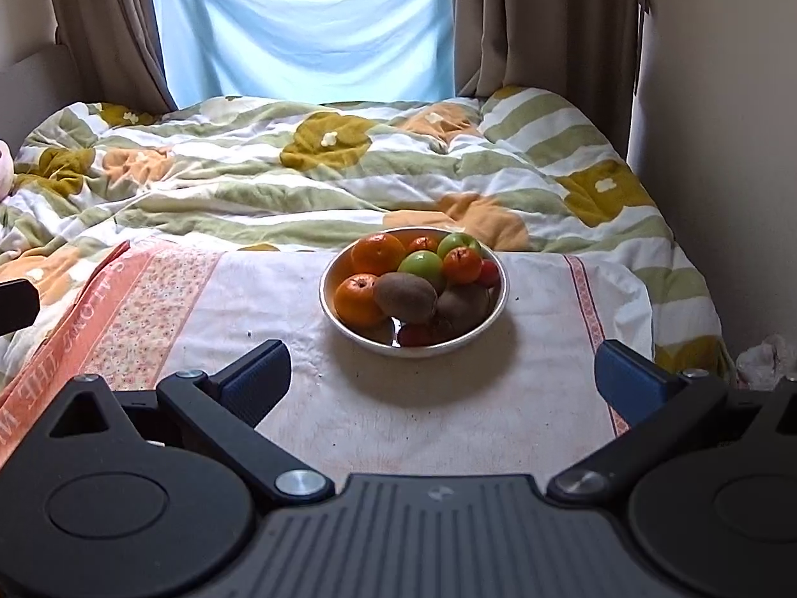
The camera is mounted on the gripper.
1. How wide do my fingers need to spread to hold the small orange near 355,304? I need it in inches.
1.6 in
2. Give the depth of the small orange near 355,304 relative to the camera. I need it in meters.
0.466 m.
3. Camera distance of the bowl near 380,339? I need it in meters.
0.472 m.
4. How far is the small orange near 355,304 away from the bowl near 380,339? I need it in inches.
Roughly 1.7 in.
